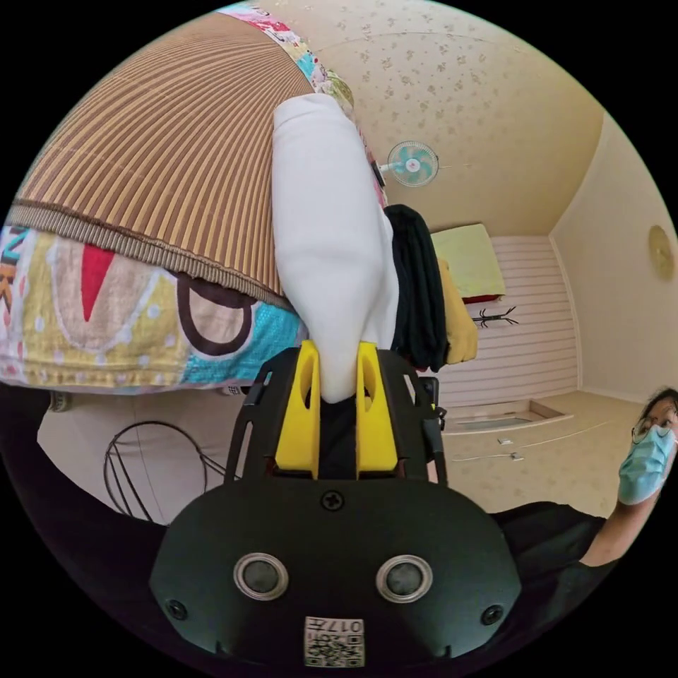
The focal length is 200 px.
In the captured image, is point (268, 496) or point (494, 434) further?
point (494, 434)

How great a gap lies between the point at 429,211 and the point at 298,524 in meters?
3.735

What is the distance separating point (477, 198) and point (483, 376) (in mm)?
3069

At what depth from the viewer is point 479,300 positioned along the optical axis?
299.8cm

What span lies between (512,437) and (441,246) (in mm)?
3104

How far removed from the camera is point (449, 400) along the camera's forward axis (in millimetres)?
3403

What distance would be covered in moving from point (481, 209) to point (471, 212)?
0.631 ft

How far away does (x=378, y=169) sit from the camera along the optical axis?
1.598m

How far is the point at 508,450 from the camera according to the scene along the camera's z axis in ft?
4.578

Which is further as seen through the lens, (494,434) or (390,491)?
(494,434)

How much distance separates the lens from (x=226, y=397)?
3.546 feet

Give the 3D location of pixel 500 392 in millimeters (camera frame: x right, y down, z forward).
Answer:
(2952, 854, 2979)

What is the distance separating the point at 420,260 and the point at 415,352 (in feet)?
0.934

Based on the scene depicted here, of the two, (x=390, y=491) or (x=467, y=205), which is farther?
(x=467, y=205)

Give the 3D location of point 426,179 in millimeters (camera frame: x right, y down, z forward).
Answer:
(901, -1776, 1577)

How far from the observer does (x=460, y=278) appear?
287.7 centimetres

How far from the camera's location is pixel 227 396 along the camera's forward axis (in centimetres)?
109.2

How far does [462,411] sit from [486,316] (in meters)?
1.791

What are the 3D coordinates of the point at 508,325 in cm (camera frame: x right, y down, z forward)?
(305.8, -38.8, 291.6)

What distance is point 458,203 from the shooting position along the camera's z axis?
7.825 ft

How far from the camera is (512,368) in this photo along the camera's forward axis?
2.895 meters
